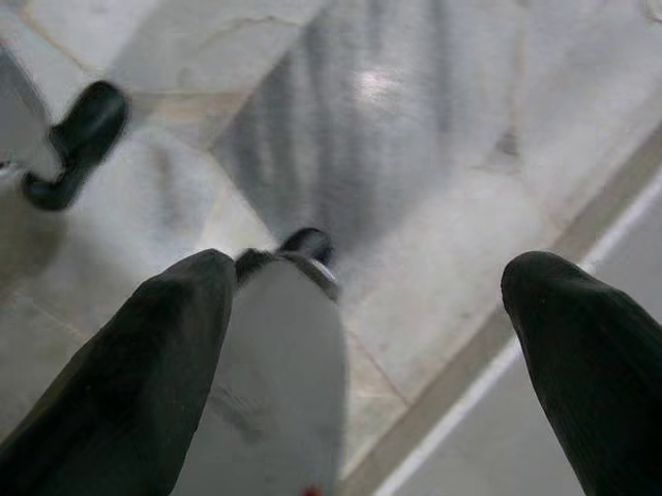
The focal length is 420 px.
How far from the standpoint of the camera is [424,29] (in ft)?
1.977

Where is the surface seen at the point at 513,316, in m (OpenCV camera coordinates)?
(0.043, 0.017, 0.098)

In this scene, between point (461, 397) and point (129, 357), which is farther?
point (461, 397)

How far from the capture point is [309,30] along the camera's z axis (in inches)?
23.26

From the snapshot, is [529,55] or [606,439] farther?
[529,55]

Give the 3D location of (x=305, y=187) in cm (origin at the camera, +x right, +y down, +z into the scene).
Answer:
(-3.6, -8.0, 60.9)

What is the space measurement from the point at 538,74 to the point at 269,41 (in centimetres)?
39.8

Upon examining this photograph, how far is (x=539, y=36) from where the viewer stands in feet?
2.017

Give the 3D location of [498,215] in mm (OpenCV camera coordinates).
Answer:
(254, -41, 633)

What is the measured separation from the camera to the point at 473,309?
644 millimetres

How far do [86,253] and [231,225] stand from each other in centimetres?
21.0

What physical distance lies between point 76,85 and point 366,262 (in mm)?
478

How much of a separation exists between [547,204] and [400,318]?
0.285m

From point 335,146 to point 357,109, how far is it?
0.062 metres

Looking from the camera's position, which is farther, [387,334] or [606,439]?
[387,334]

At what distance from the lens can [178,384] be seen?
68 millimetres

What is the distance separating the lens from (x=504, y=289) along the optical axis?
103 mm

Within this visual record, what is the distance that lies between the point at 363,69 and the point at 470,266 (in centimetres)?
33.1

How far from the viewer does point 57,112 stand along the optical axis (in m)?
0.577

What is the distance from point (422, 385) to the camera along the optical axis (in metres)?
0.650

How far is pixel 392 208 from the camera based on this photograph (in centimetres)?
62.2
